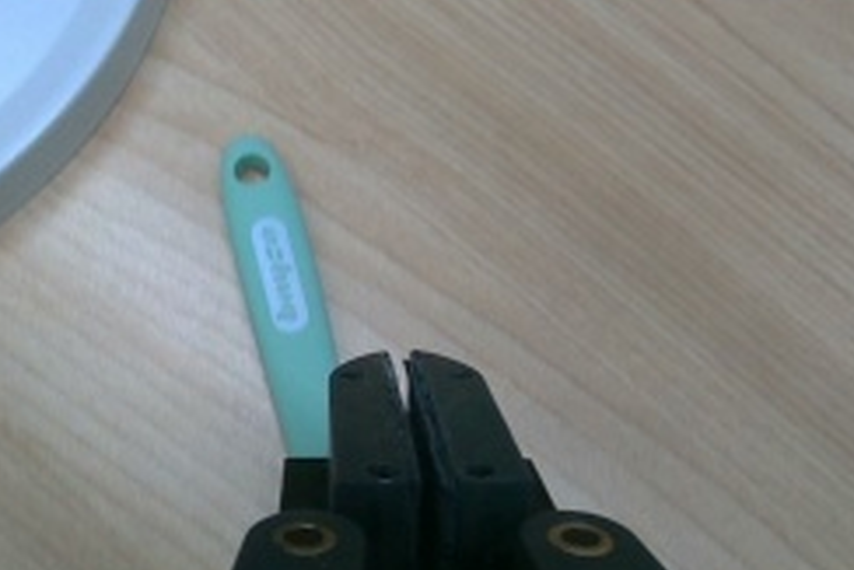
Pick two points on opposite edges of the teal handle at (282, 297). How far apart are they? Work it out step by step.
Actual size ≈ 1.5 cm
Endpoints: (246, 307), (320, 287)
Size in pixels = sqrt((320 - 246)^2 + (307 - 287)^2) = 77 px
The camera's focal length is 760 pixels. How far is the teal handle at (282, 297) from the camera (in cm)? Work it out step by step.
Depth = focal length * actual size / size in pixels = 760 * 1.5 / 77 = 14.8 cm
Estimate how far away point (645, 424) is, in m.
0.150
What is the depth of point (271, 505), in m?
0.144
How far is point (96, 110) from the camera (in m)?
0.163
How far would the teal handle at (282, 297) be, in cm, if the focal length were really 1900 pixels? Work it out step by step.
Depth = focal length * actual size / size in pixels = 1900 * 1.5 / 77 = 37.0 cm
